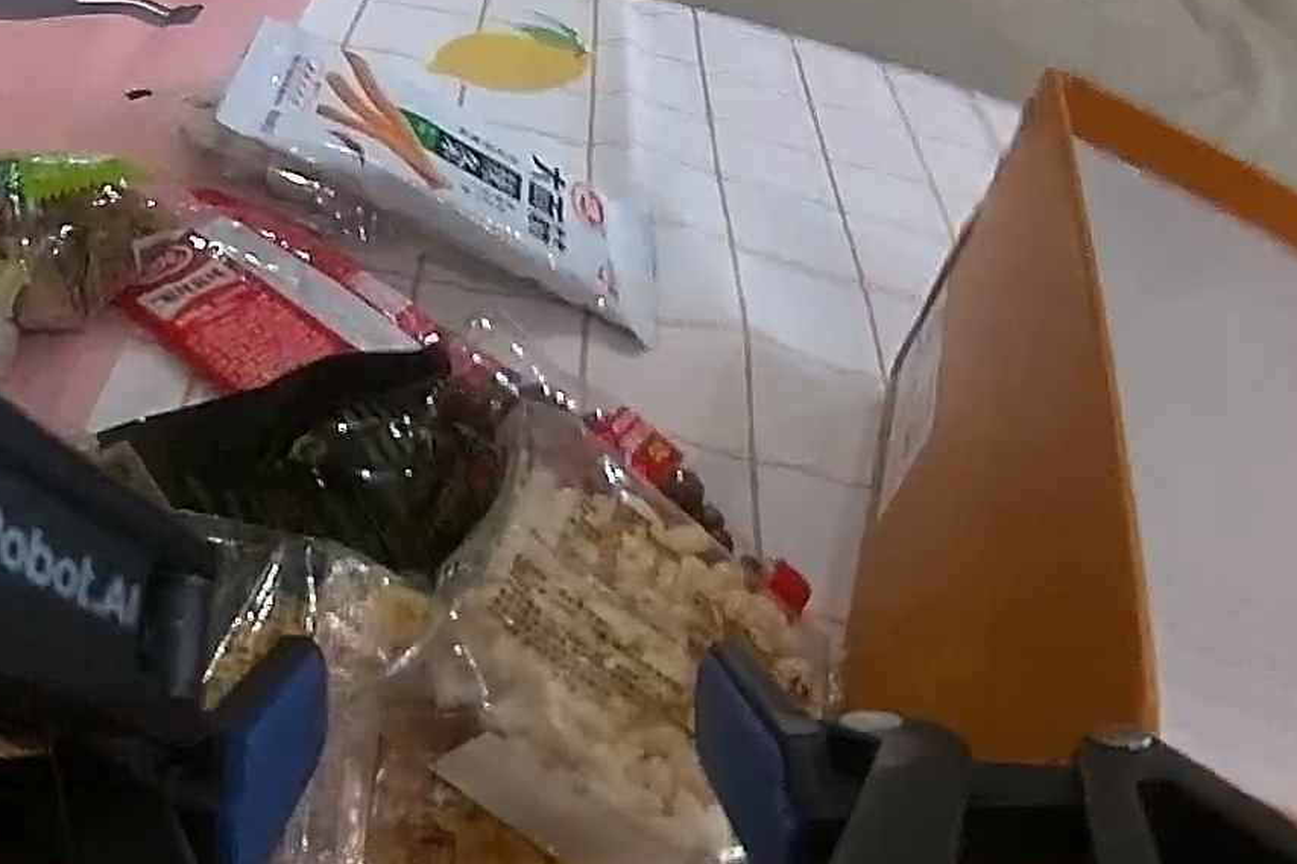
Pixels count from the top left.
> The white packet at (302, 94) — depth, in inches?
~11.8 in
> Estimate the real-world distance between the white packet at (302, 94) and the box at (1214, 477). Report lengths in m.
~0.292 m
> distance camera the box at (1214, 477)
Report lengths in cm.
~30.3 cm
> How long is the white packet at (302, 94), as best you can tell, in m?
~0.138 m
